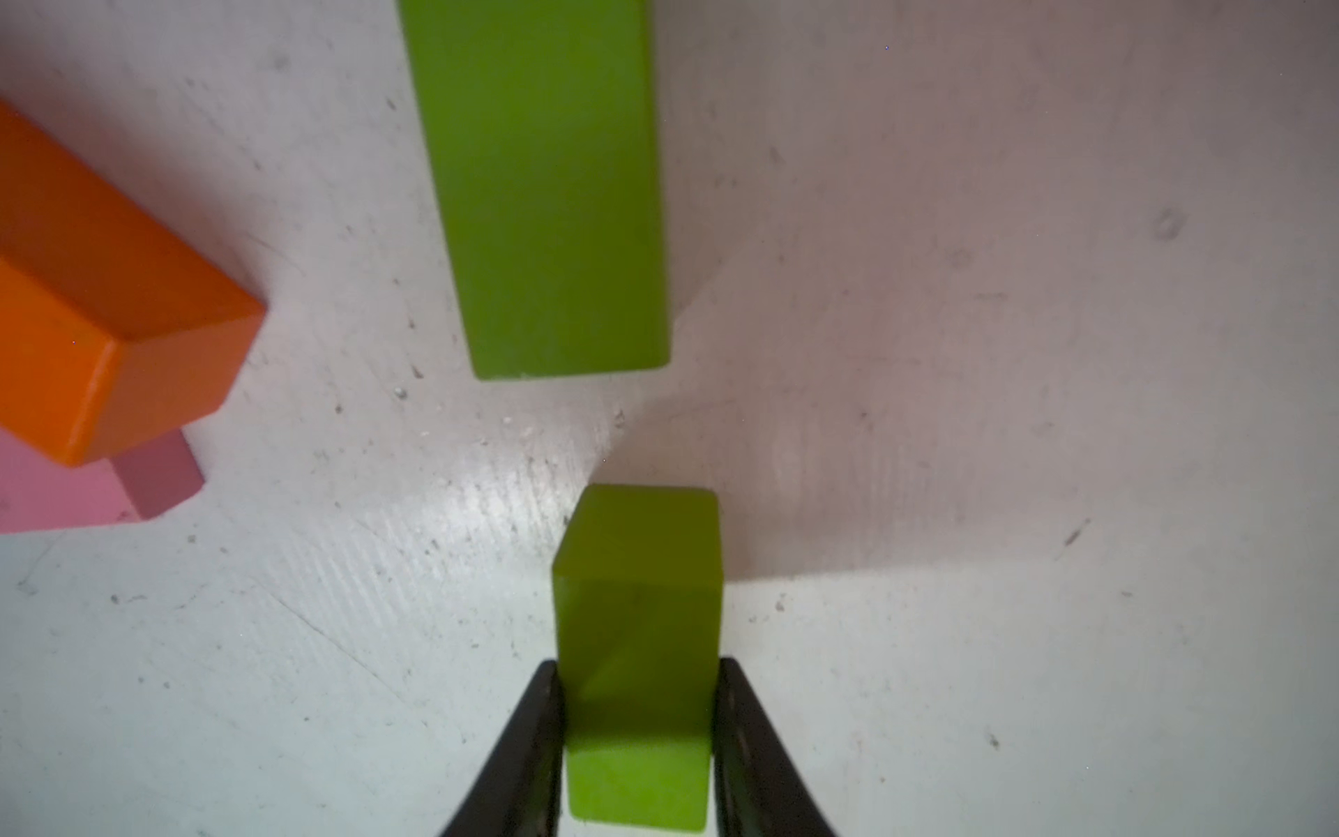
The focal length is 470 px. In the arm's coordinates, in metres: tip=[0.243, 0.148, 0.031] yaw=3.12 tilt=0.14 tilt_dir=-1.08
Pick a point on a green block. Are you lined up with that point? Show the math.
Green block: at (532, 77)
Where the gripper would land: (650, 685)
Gap right in the image ≈ -0.015 m
Gap up in the image ≈ 0.097 m
Image right, in the arm's axes = (cos(yaw), sin(yaw)) = (cos(3.12), sin(3.12)) = (-1.000, 0.022)
Image up, in the arm's axes = (-sin(yaw), cos(yaw)) = (-0.022, -1.000)
Move = gap right × image right + gap up × image up = -0.015 × (-1.000, 0.022) + 0.097 × (-0.022, -1.000) = (0.013, -0.097) m
New position = tip + move = (0.243, 0.148) + (0.013, -0.097) = (0.256, 0.051) m
Length of the move = √(0.013² + (-0.097)²) = 0.098 m
Lined up (within 0.02 m)? 0.098 ≥ 0.02, so no
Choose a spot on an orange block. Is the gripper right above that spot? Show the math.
Orange block: at (127, 323)
Where the gripper would land: (650, 685)
Gap right in the image ≈ -0.084 m
Gap up in the image ≈ 0.067 m
Image right, in the arm's axes = (cos(yaw), sin(yaw)) = (cos(3.12), sin(3.12)) = (-1.000, 0.022)
Image up, in the arm's axes = (-sin(yaw), cos(yaw)) = (-0.022, -1.000)
Move = gap right × image right + gap up × image up = -0.084 × (-1.000, 0.022) + 0.067 × (-0.022, -1.000) = (0.083, -0.069) m
New position = tip + move = (0.243, 0.148) + (0.083, -0.069) = (0.326, 0.079) m
Length of the move = √(0.083² + (-0.069)²) = 0.108 m
Lined up (within 0.02 m)? 0.108 ≥ 0.02, so no
